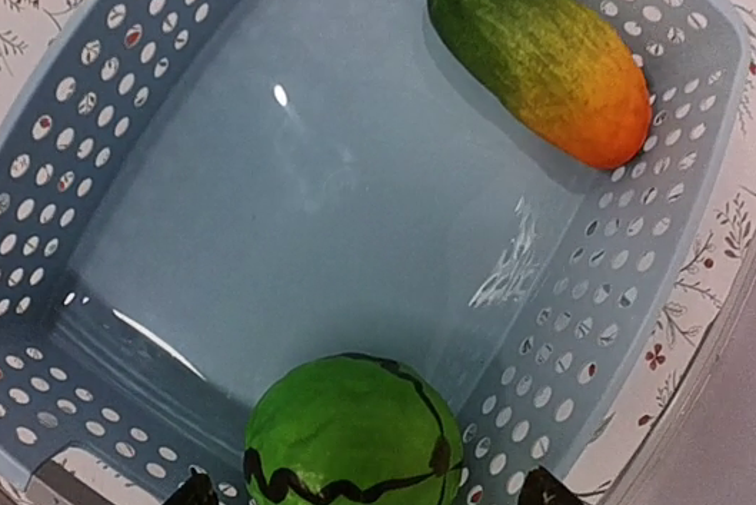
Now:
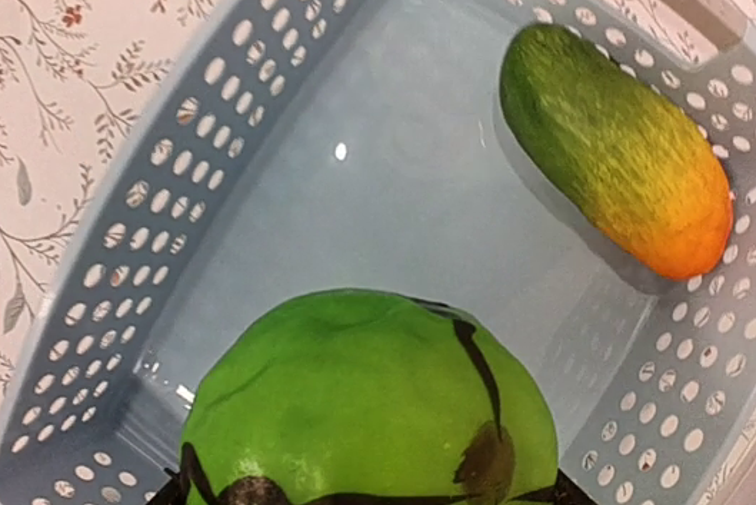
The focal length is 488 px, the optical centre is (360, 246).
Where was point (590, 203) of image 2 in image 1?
[511, 89]
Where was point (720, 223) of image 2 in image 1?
[638, 107]
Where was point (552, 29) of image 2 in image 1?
out of view
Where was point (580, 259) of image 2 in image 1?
[508, 155]
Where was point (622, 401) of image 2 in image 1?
[556, 288]
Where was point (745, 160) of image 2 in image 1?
[660, 65]
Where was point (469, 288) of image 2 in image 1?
[401, 180]
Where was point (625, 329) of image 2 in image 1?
[557, 224]
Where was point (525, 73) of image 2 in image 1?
out of view
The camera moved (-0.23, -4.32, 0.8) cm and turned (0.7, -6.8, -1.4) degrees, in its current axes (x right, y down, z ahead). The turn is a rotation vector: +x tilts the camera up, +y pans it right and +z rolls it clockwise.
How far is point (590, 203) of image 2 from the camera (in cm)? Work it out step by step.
Match in image 1: (511, 89)
Lens distortion: too large to triangulate
Depth by eye ≈ 16.9 cm
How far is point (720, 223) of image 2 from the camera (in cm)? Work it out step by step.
Match in image 1: (638, 107)
Lens distortion: too large to triangulate
Depth by eye ≈ 15.0 cm
